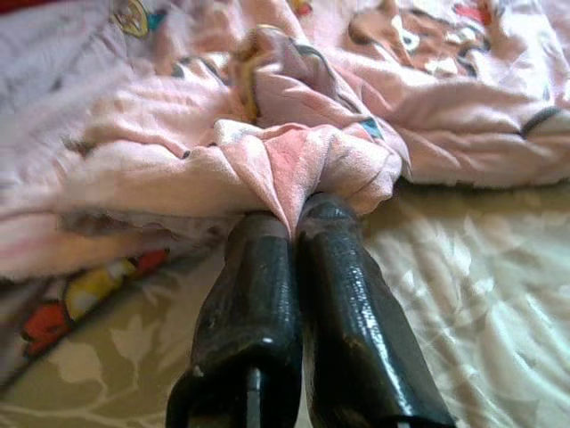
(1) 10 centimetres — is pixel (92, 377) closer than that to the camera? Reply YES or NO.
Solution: NO
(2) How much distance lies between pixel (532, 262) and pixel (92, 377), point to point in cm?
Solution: 33.0 centimetres
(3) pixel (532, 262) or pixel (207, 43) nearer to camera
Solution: pixel (532, 262)
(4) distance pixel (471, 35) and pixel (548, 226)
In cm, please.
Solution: 32.4 centimetres
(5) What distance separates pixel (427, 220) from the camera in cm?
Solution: 30.1 centimetres
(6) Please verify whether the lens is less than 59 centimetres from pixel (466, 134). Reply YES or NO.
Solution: YES
